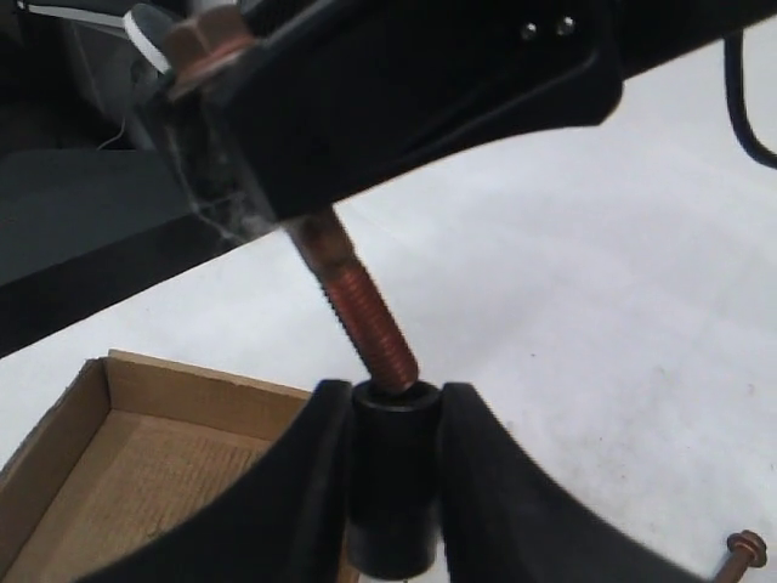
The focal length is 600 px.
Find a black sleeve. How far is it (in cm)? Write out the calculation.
Position in the image: (395, 498)
Edges: (350, 479), (436, 482)
Size in pixels = √((436 - 350)² + (482 - 479)²) = 86 px
True size ≈ 1.5 cm
Depth = focal length × true size / size in pixels = 600 × 1.5 / 86 = 10.5 cm
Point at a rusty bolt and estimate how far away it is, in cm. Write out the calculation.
Position in the image: (367, 321)
Edges: (307, 217), (406, 387)
Size in pixels = √((406 - 307)² + (387 - 217)²) = 197 px
True size ≈ 3.5 cm
Depth = focal length × true size / size in pixels = 600 × 3.5 / 197 = 10.7 cm
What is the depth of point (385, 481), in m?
0.105
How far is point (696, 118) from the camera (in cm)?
64.9
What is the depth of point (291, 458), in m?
0.086
